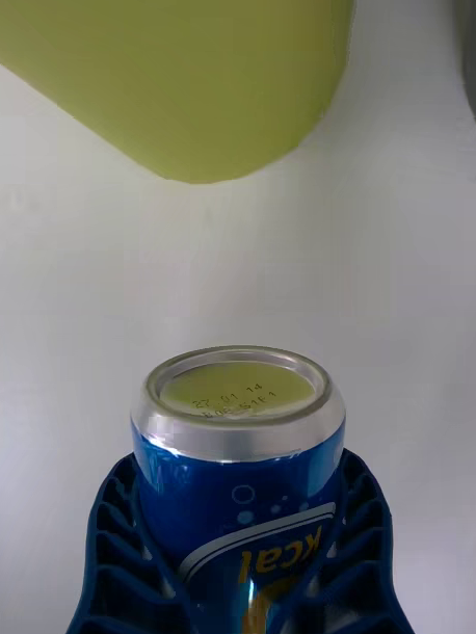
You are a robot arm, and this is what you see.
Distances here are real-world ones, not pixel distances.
### How long would a straight line from the point at (105, 455) to the point at (345, 87) be?
24.5 centimeters

### Is the light green bin near (189, 79) at a shallower depth than the point at (65, 128)? (Y/N)
Y

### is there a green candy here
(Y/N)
N

